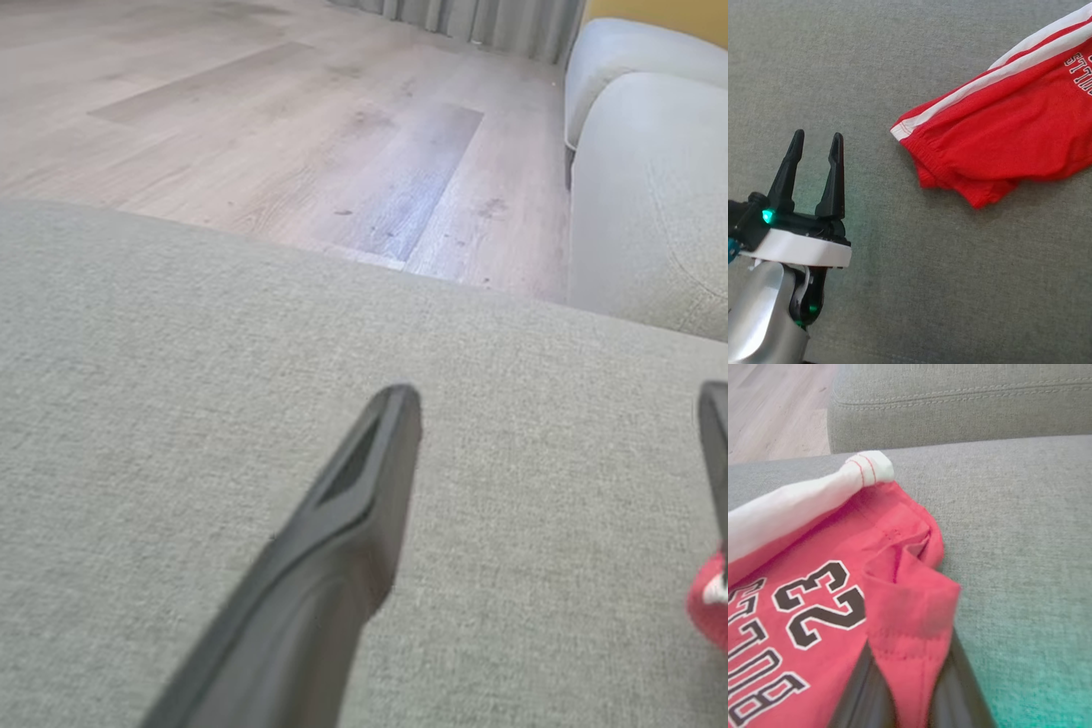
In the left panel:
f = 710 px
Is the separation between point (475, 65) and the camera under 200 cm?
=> No
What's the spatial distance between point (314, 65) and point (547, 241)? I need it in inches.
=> My estimate is 48.5 in.
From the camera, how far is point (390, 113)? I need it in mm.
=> 2007 mm, roughly.
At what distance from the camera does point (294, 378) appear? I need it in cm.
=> Maybe 27.7 cm.
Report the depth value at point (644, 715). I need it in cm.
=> The camera is 16.5 cm from point (644, 715).
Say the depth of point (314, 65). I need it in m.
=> The depth is 2.297 m.
